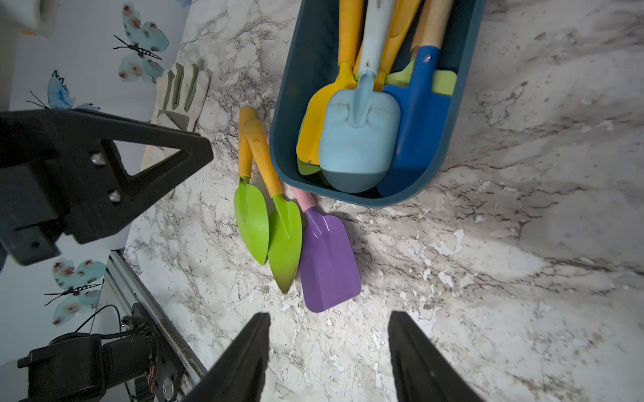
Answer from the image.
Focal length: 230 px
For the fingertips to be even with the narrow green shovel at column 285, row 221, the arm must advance 18.3 centimeters.
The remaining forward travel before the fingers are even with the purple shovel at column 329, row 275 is 11.8 centimeters.
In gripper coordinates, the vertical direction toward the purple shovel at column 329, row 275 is down.
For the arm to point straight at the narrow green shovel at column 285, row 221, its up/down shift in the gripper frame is 6.3 centimeters down.
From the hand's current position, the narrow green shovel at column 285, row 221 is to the left.
